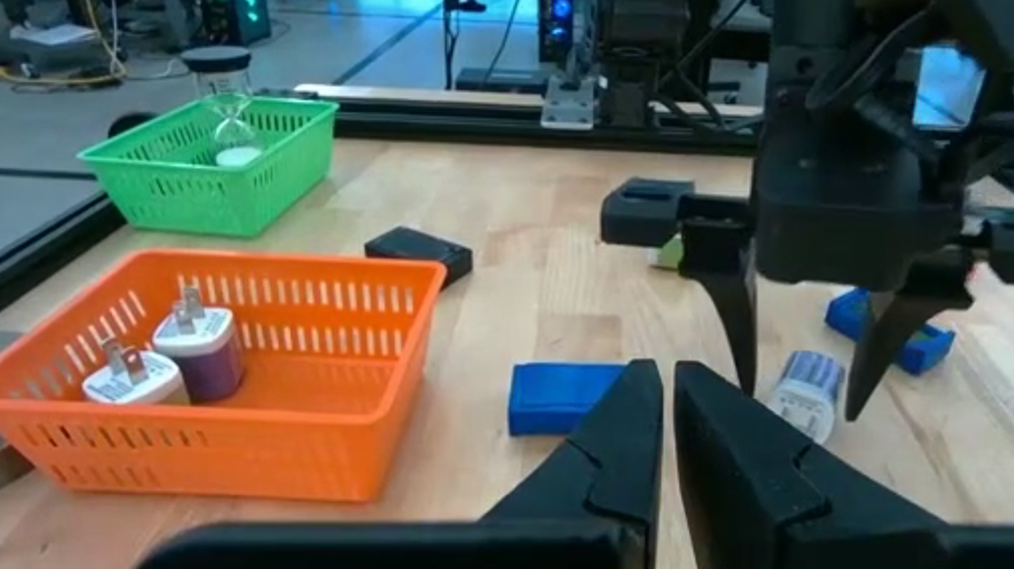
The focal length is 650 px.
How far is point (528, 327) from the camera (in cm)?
37.0
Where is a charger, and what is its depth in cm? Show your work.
Position in the image: (804, 389)
Endpoints: (783, 379), (837, 405)
Size in pixels = √((837 - 783)² + (405 - 379)²) = 60 px
True size ≈ 2.5 cm
Depth = focal length · true size / size in pixels = 650 · 2.5 / 60 = 27.1 cm
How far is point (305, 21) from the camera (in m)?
4.139
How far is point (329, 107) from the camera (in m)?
0.516
